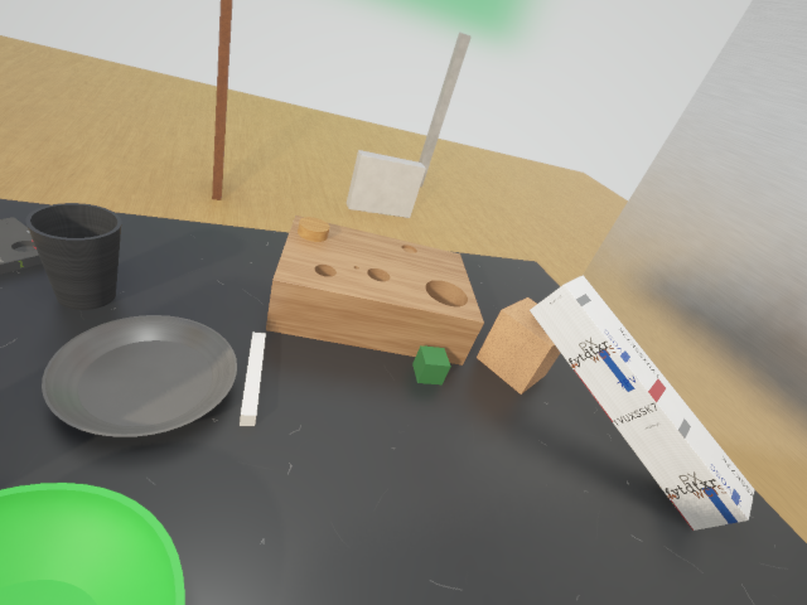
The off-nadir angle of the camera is 57°.
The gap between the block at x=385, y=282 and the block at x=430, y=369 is 0.9 centimetres.
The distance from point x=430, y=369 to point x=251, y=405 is 17.4 centimetres.
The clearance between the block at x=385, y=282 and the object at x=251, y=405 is 2.0 centimetres.
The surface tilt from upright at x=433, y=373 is 0°.
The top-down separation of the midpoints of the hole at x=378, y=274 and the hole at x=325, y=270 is 5.9 centimetres.
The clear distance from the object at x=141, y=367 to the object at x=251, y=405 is 0.9 centimetres.
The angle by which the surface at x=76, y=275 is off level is 83°.
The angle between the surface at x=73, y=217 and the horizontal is 83°.
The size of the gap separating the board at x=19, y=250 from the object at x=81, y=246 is 4.2 centimetres.
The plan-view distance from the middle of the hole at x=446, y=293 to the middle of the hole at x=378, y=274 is 7.9 centimetres.
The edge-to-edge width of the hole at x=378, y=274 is 2.6 centimetres.
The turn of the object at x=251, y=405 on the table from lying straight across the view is 79°.
